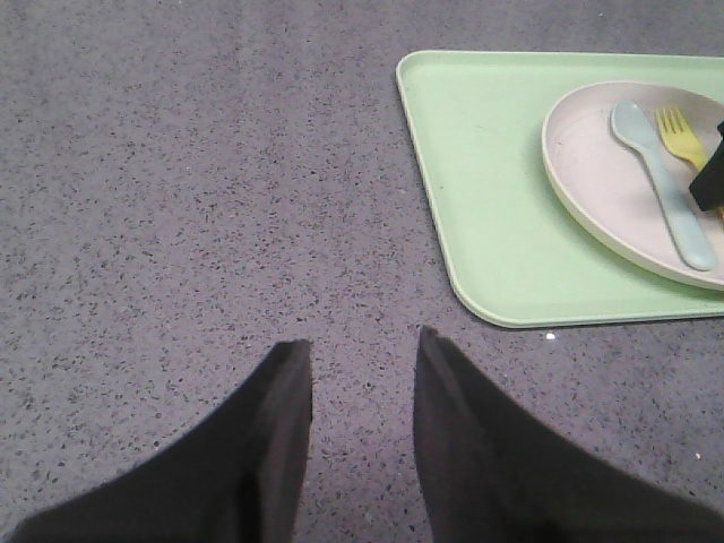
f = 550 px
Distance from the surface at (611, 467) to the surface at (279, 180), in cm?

Around 32.6 centimetres

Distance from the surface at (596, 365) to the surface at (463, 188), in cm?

Around 14.4 centimetres

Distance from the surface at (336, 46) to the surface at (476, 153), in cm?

Around 16.5 centimetres

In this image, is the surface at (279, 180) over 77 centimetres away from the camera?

Nope

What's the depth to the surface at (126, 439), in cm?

Around 26.1 centimetres

